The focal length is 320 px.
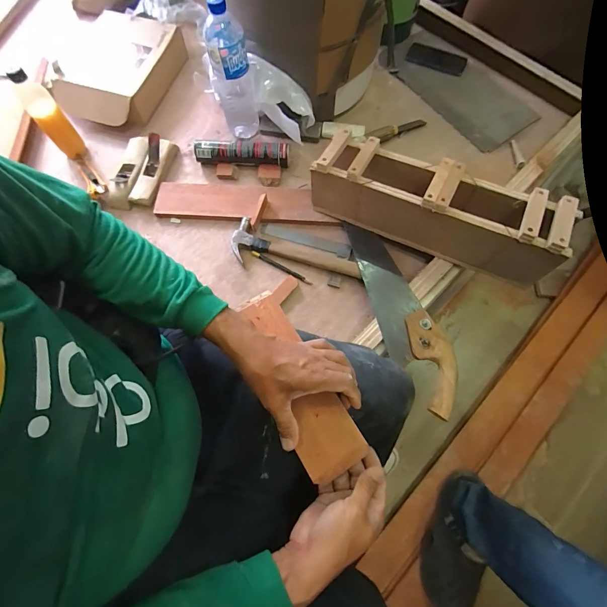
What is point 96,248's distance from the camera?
1.161ft

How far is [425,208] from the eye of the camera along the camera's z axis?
0.542 metres

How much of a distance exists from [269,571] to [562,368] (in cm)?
92.0

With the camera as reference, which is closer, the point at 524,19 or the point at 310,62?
the point at 310,62

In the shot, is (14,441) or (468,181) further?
(468,181)

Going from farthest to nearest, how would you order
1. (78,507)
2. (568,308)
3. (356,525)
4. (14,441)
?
(568,308) → (356,525) → (78,507) → (14,441)

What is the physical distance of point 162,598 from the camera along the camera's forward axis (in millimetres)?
331

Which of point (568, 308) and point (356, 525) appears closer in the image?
point (356, 525)

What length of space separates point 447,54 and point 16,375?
1102mm

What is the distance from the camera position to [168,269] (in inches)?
15.20

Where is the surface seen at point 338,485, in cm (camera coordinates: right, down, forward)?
(4.6, 24.2, 42.9)

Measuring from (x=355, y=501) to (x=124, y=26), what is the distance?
1141mm

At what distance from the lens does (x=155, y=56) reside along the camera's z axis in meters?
0.776

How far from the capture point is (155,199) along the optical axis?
71.1 centimetres

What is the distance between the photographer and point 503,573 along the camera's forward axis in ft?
1.906

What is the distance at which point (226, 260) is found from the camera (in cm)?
68.1

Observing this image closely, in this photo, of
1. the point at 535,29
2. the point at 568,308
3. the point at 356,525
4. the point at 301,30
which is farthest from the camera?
the point at 568,308

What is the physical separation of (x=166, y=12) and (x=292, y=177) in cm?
57.6

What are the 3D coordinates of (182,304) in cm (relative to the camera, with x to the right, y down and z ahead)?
(-13.8, 0.1, 37.0)

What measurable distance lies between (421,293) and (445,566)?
1.942ft

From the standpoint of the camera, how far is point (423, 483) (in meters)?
0.807

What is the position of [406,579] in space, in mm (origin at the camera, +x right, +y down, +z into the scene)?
(231, 619, 723)

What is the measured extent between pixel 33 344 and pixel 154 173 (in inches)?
24.11
